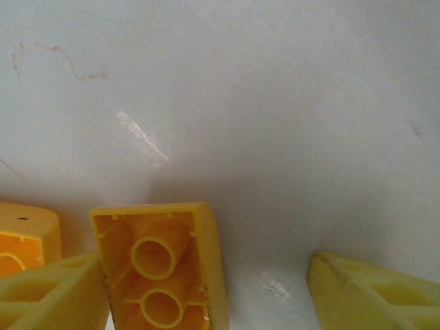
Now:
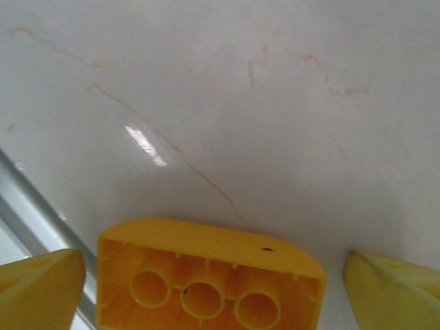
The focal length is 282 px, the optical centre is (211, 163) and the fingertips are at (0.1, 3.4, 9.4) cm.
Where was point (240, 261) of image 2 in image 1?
out of view
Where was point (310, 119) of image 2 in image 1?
[67, 103]
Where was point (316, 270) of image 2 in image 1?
[38, 233]
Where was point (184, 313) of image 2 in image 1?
out of view
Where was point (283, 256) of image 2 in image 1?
[25, 223]
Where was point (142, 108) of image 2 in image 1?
out of view
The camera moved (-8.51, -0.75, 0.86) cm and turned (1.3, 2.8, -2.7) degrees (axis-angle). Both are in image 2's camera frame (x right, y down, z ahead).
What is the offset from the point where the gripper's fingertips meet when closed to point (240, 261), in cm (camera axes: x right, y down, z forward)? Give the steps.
In image 1: out of view, so can't triangulate
Depth by eye ≈ 7.7 cm
Right of the camera = (x − centre x) × depth / focal length = (240 − 211) × 7.7 / 282 = 0.8 cm
Down from the camera = (y − centre y) × depth / focal length = (261 − 163) × 7.7 / 282 = 2.7 cm
From the fingertips = (right, down, depth) − fingertips = (0.8, 2.7, 7.7) − (0.1, 3.4, 9.4) = (0.7, -0.7, -1.7) cm
Would closing now pinch that exact spot? maybe
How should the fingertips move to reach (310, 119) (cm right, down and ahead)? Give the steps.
In image 1: (67, 103)
Lens distortion: small
With the camera's turn undone = (67, 103) rotated by (-1.3, -2.8, 2.7) degrees = (53, 101)
Disparity in x = 53 − 310 = -257 px
Pixels from centre = 53 − 211 = -158 px
Depth = (focal length × move right − pixels from centre × move ahead) / disparity = (282 × (-8.51) − (-158) × 0.86) / (-257) = (-2399.82 − (-135.88)) / (-257) = -2263.94 / (-257) = 8.8 cm
Right of the camera = (x − centre x) × depth / focal length = (310 − 211) × 8.8 / 282 = 3.1 cm
Down from the camera = (y − centre y) × depth / focal length = (119 − 163) × 8.8 / 282 = -1.4 cm
From the fingertips = (right, down, depth) − fingertips = (3.1, -1.4, 8.8) − (0.1, 3.4, 9.4) = (3.0, -4.8, -0.6) cm
Would closing now pinch that exact spot? no
